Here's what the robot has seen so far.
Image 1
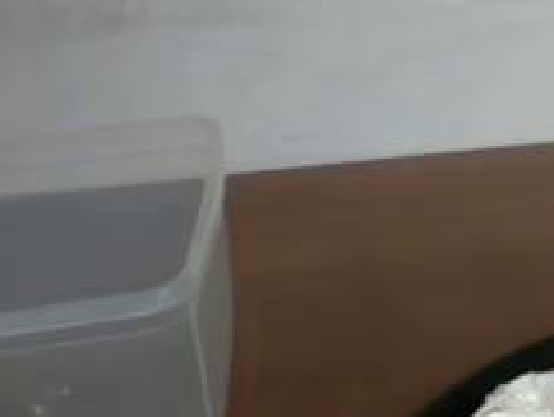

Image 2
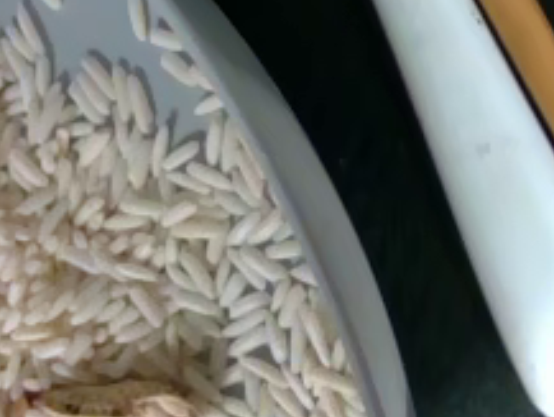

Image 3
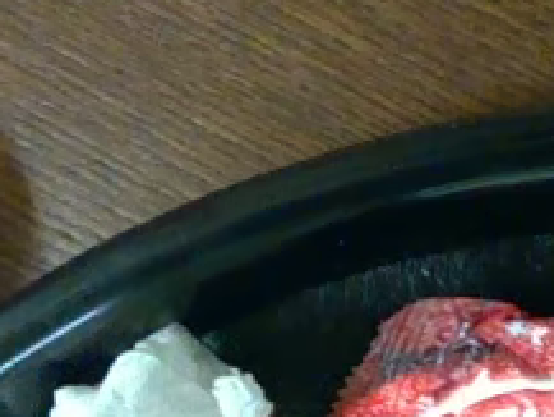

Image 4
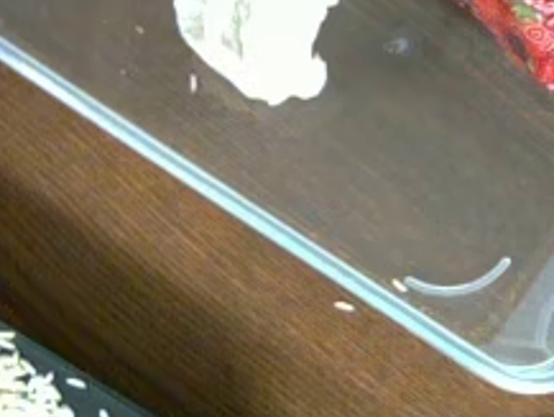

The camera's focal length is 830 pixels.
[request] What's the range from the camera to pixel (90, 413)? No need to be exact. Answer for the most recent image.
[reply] 29cm.
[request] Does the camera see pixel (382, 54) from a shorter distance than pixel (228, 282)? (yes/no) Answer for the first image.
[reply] No.
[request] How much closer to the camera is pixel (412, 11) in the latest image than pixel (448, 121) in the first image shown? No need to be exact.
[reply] 30cm.
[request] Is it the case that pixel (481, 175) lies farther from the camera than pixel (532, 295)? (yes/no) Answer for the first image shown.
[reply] Yes.
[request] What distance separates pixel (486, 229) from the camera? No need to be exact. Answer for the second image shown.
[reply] 12cm.
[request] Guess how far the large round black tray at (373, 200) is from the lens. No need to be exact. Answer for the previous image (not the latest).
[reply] 11cm.
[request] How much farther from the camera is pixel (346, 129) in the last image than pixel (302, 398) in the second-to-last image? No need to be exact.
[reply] 18cm.
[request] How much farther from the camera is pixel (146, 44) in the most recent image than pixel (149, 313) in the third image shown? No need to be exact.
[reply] 20cm.
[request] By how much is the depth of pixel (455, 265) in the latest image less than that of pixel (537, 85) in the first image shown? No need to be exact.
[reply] 30cm.
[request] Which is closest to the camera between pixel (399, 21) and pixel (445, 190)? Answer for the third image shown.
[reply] Pixel (445, 190).
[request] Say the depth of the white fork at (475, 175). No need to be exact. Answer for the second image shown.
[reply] 12cm.
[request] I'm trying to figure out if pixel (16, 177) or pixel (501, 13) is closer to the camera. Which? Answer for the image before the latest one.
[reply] Pixel (501, 13).
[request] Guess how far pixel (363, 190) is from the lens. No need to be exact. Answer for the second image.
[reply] 14cm.
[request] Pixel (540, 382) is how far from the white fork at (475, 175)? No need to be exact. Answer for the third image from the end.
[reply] 4cm.
